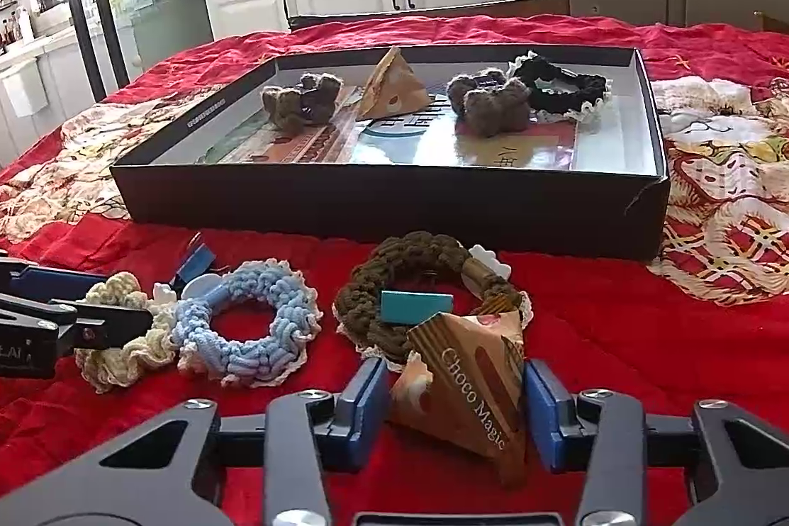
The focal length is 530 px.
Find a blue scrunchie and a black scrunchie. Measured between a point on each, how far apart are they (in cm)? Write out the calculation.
Blue scrunchie: at (265, 360), depth: about 18.3 cm
Black scrunchie: at (532, 69), depth: about 35.2 cm
Difference across the image: about 20.5 cm
Depth difference = 35.2 - 18.3 = 16.9 cm
Straight-line distance = sqrt(difference across the image^2 + depth difference^2) = sqrt(20.5^2 + 16.9^2) = 26.6 cm
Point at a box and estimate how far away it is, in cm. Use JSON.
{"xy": [560, 187], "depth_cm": 21.4}
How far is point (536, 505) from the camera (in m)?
0.132
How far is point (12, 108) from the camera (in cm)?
222.9
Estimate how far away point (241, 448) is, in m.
0.082
